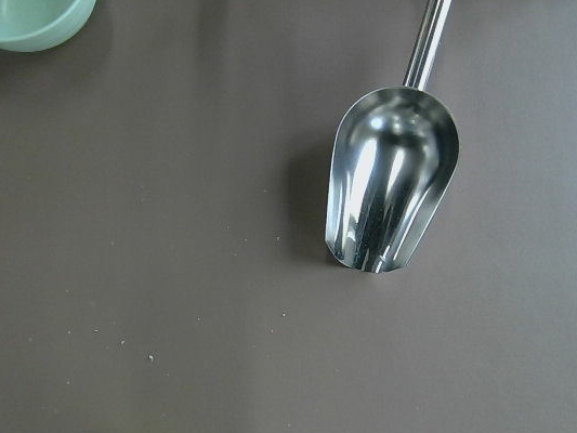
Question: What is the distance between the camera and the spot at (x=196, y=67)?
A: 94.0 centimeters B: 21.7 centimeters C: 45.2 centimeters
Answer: C

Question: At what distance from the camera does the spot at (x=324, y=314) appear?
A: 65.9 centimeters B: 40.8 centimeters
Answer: B

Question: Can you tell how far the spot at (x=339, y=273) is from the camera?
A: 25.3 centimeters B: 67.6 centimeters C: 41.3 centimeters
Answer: C

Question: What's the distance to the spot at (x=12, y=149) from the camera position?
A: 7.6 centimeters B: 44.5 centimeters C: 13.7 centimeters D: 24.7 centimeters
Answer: B

